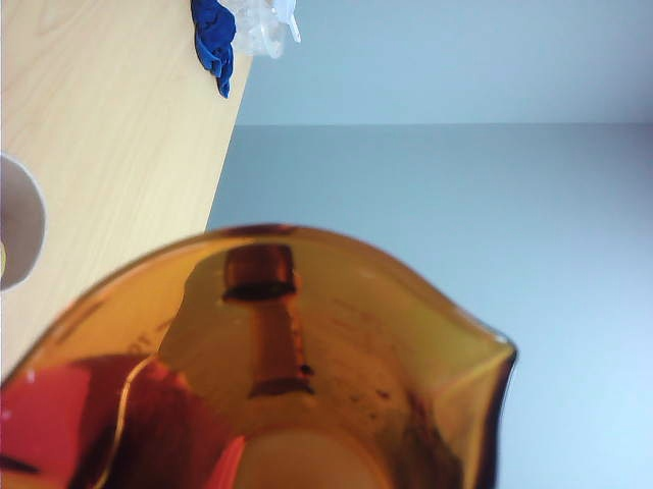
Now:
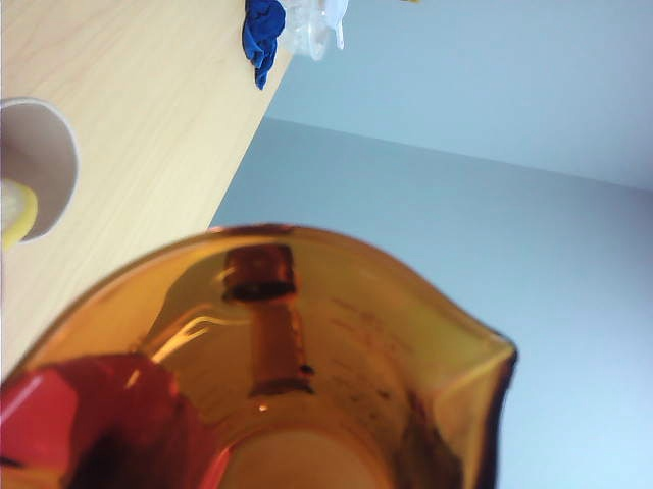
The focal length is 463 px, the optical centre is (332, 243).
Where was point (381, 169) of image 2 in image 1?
[364, 154]
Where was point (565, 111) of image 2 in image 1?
[535, 61]
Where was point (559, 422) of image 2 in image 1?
[587, 368]
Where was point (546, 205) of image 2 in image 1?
[534, 157]
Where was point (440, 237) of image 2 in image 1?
[435, 210]
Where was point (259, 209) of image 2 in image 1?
[252, 217]
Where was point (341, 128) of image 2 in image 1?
[317, 122]
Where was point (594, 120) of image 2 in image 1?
[565, 64]
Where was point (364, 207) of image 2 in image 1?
[355, 195]
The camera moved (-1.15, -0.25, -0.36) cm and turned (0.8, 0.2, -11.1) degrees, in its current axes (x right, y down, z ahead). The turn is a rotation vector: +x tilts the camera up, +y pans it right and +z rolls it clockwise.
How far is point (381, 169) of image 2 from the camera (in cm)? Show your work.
In image 1: (364, 154)
Lens distortion: small
Corrected for the turn = (364, 154) rotated by (-0.8, -0.2, 11.1) degrees = (378, 168)
Parallax in x = 378 - 381 = -3 px, too small to triangulate
Depth ~ 222.7 cm
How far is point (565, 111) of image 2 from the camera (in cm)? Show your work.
In image 1: (535, 61)
Lens distortion: small
Corrected for the turn = (535, 61) rotated by (-0.8, -0.2, 11.1) degrees = (563, 111)
Parallax in x = 563 - 565 = -2 px, too small to triangulate
Depth ~ 191.7 cm
